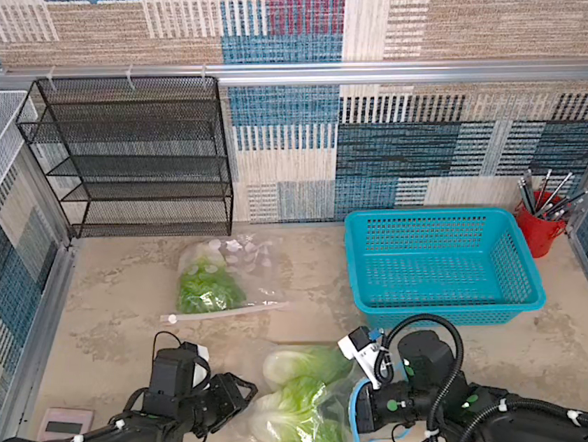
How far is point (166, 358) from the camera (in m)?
0.738
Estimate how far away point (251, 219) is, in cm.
125.1
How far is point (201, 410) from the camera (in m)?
0.796
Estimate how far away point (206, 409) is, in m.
0.804
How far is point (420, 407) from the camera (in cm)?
72.6
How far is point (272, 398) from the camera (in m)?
0.873
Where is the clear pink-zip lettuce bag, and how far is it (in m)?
(225, 274), 1.046 m
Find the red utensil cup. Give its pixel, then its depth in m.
(542, 229), 1.096 m
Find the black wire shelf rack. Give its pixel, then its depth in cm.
(131, 157), 112.2 cm
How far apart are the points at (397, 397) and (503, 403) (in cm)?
16.1
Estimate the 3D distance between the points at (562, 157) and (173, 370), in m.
0.931
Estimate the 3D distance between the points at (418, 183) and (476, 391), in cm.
61.8
